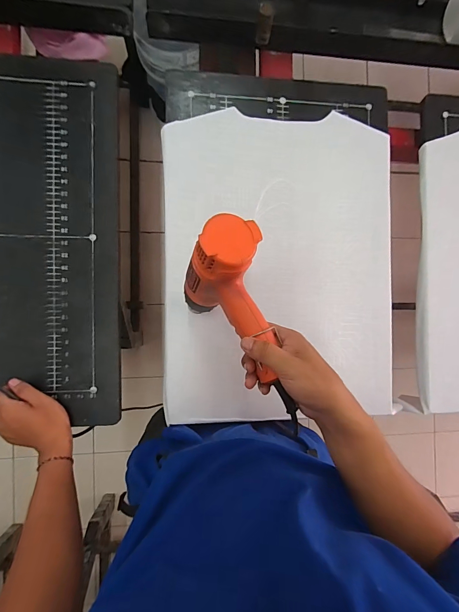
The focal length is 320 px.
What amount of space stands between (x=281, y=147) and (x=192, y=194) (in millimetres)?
176

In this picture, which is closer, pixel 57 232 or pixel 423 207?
pixel 57 232

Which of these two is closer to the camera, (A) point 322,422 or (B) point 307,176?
(A) point 322,422

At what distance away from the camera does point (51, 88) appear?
1.856 ft

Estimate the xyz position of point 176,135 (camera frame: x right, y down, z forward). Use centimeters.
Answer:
(-8.7, -28.6, 57.8)

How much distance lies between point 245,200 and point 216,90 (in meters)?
0.195

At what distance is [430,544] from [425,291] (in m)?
0.434

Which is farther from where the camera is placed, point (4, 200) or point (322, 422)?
point (4, 200)

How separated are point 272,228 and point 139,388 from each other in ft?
3.441

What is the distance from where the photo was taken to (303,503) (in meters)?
0.294

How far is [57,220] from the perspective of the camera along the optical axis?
1.802ft

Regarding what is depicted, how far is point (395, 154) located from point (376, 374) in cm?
44.7

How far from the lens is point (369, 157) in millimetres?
603

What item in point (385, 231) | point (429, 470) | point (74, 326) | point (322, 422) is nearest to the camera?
point (322, 422)

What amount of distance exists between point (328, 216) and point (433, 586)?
0.517 m

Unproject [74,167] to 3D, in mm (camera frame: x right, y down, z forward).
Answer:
(-255, -225, 567)

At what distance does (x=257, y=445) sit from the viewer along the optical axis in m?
0.373

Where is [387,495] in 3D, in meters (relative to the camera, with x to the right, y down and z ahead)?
(0.166, 0.199, 0.316)

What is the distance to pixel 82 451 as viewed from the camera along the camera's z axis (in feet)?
4.387

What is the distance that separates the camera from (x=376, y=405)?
1.859 feet

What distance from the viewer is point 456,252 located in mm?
616

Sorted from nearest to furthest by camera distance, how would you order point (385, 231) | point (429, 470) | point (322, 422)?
point (322, 422), point (385, 231), point (429, 470)

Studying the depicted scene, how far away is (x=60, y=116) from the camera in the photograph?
1.853 ft
